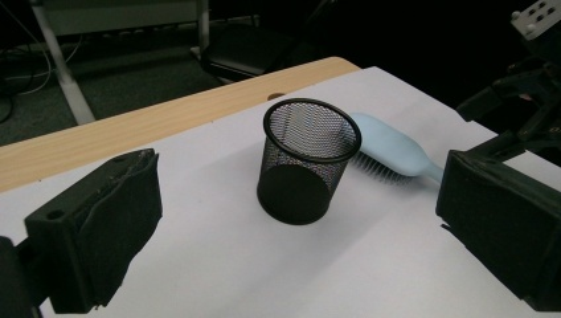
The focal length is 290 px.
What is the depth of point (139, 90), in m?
1.466
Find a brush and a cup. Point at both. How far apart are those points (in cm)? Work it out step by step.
Brush: at (392, 158), depth ≈ 33.9 cm
Cup: at (314, 139), depth ≈ 30.8 cm
Offset across the image ≈ 9.8 cm
Depth offset = 33.9 - 30.8 = 3.1 cm
Total distance = sqrt(offset across the image^2 + depth offset^2) = sqrt(9.8^2 + 3.1^2) = 10.3 cm
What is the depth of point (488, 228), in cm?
7.6
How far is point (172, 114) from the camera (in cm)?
42.6
